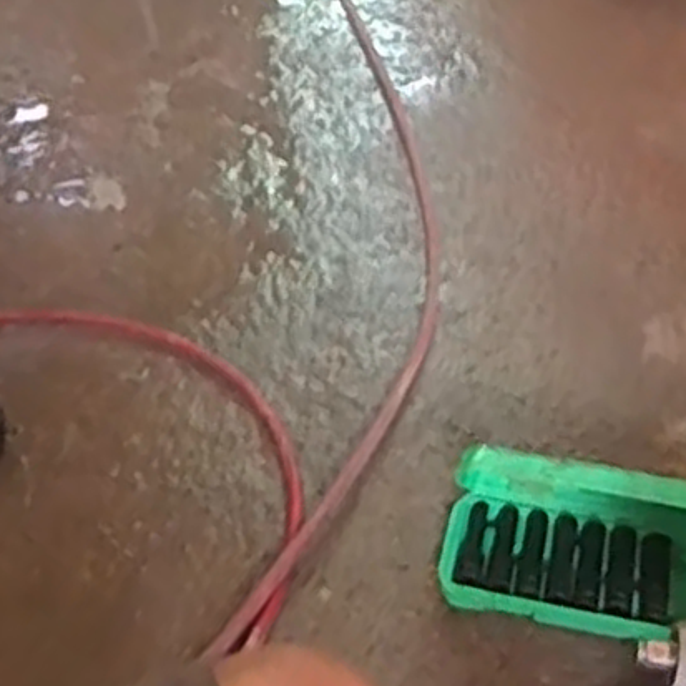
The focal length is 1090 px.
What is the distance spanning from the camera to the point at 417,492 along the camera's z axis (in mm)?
936

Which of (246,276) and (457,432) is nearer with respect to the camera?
(457,432)

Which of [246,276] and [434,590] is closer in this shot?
[434,590]

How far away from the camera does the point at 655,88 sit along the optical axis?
4.570 feet

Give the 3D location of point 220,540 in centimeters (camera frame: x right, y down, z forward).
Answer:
(-9.7, 16.0, 91.3)

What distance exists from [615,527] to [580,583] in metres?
0.065

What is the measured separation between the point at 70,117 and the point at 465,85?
1.595ft

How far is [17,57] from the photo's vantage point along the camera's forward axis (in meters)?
1.448

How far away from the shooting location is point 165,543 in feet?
2.982

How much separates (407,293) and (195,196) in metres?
0.275

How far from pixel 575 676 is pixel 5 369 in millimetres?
576

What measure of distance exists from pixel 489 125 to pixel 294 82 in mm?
265

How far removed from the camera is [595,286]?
113.5cm

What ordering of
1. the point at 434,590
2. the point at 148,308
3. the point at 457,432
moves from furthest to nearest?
1. the point at 148,308
2. the point at 457,432
3. the point at 434,590

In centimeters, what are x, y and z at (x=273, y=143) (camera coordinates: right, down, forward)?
(-8.1, -23.6, 129.3)

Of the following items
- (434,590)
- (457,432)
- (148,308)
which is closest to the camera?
(434,590)

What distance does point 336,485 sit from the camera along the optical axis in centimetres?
93.5

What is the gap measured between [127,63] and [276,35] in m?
0.202

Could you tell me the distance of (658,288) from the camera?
113.3 centimetres

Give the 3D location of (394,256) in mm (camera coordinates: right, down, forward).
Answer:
(55, -92, 1152)

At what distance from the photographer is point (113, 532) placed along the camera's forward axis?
0.912 meters

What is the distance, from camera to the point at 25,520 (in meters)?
0.916
